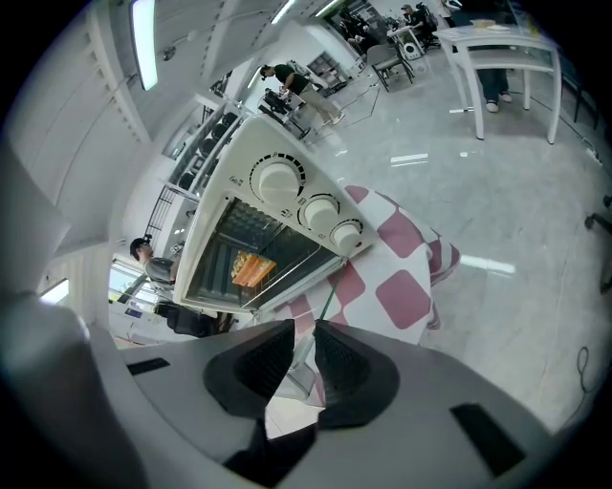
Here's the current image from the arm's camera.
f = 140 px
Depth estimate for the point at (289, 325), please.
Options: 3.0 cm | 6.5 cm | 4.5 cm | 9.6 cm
9.6 cm
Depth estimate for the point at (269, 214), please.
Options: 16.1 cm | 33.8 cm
16.1 cm
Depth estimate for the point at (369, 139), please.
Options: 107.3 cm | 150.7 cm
150.7 cm
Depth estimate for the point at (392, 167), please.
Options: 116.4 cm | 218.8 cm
116.4 cm
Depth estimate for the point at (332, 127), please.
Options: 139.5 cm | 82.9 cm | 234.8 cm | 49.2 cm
234.8 cm
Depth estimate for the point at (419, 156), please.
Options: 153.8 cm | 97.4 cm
97.4 cm
